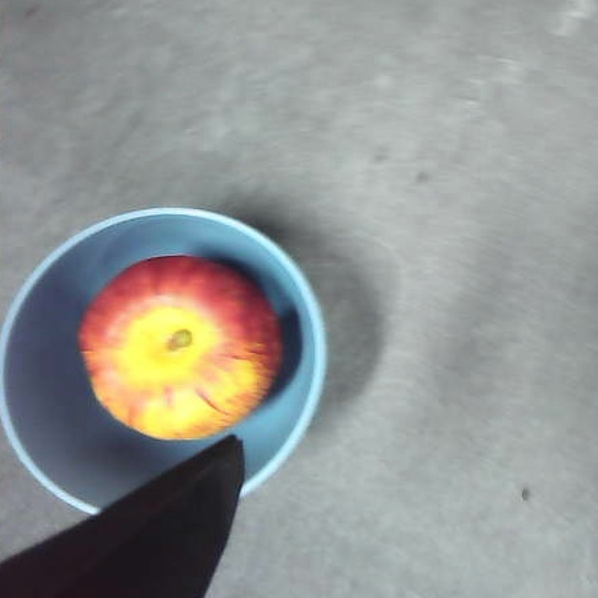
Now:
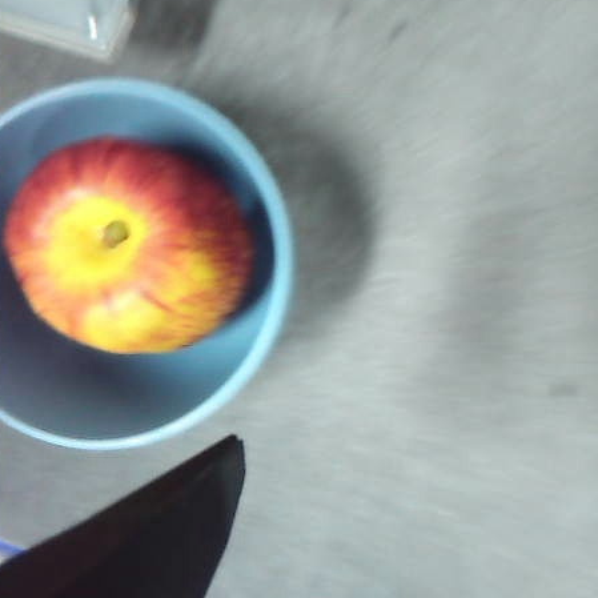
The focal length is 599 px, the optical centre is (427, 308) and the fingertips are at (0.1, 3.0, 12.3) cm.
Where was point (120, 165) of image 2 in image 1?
[195, 284]
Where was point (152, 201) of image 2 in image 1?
[217, 317]
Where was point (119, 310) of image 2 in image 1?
[174, 405]
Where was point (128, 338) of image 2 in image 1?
[175, 428]
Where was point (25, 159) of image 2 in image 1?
[102, 268]
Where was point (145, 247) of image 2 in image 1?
[206, 354]
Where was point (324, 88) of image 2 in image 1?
[355, 217]
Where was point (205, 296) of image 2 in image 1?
[245, 397]
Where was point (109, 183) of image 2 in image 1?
[184, 298]
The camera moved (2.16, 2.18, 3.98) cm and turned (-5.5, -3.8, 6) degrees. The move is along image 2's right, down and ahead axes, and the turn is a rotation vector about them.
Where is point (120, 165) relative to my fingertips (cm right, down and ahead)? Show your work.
Same point in image 1: (195, 284)
Lens distortion: small
Without the rotation = (195, 284) rotated by (5.5, 3.8, -6) degrees = (234, 249)
Parallax in x = 234 - 120 = 114 px
Pixels from centre = 234 - 427 = -193 px
Depth = (focal length · move right - pixels from centre · move ahead) / parallax = (599 · 2.16 - (-193) · 3.98) / 114 = (1293.84 - (-768.14)) / 114 = 2061.98 / 114 = 18.1 cm
Right of the camera = (x - centre x) · depth / focal length = (120 - 427) · 18.1 / 599 = -9.3 cm
Down from the camera = (y - centre y) · depth / focal length = (165 - 308) · 18.1 / 599 = -4.3 cm
From the fingertips = (right, down, depth) - fingertips = (-9.3, -4.3, 18.1) - (0.1, 3.0, 12.3) = (-9.4, -7.3, 5.8) cm
If I closed now, would that point be between the fingertips? no
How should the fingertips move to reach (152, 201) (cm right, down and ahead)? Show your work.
Same point in image 1: (217, 317)
Lens distortion: small
Without the rotation = (217, 317) rotated by (5.5, 3.8, -6) degrees = (259, 279)
Parallax in x = 259 - 152 = 107 px
Pixels from centre = 259 - 427 = -168 px
Depth = (focal length · move right - pixels from centre · move ahead) / parallax = (599 · 2.16 - (-168) · 3.98) / 107 = (1293.84 - (-668.64)) / 107 = 1962.48 / 107 = 18.3 cm
Right of the camera = (x - centre x) · depth / focal length = (152 - 427) · 18.3 / 599 = -8.4 cm
Down from the camera = (y - centre y) · depth / focal length = (201 - 308) · 18.3 / 599 = -3.3 cm
From the fingertips = (right, down, depth) - fingertips = (-8.4, -3.3, 18.3) - (0.1, 3.0, 12.3) = (-8.5, -6.3, 6.0) cm
If I closed now, would that point be between the fingertips? no
